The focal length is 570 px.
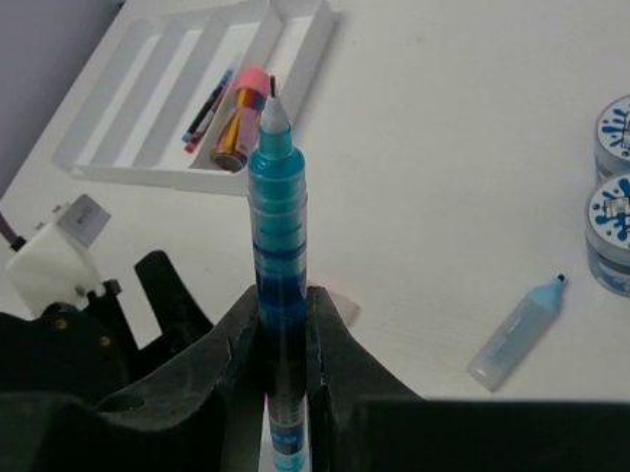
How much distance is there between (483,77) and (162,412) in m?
0.55

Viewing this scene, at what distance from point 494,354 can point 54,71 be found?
826 millimetres

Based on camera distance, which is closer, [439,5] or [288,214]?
[288,214]

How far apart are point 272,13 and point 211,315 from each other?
39.2cm

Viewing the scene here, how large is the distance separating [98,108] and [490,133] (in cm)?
55.6

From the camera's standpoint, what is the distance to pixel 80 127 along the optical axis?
782 mm

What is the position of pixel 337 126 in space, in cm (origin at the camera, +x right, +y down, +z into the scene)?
(2.4, -11.8, 60.7)

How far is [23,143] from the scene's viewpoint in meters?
0.88

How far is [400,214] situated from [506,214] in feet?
0.30

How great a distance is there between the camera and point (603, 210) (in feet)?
1.23

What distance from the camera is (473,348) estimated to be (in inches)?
17.14

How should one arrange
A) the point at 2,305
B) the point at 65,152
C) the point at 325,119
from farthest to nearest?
1. the point at 65,152
2. the point at 2,305
3. the point at 325,119

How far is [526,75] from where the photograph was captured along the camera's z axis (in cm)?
53.6

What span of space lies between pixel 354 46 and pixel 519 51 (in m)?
0.19

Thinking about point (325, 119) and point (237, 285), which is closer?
point (237, 285)

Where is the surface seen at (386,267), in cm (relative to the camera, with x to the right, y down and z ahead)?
(6.3, 2.8, 50.1)

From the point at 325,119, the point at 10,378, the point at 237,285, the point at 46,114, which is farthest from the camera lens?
the point at 46,114

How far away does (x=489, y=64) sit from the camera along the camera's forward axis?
0.56 metres

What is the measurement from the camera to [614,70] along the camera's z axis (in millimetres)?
500

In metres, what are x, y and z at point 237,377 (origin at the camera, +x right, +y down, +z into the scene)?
(-0.012, 0.022, 0.090)

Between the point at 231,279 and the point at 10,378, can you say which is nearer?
the point at 10,378

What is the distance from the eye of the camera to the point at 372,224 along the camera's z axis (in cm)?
52.9

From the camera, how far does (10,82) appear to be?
85.5cm
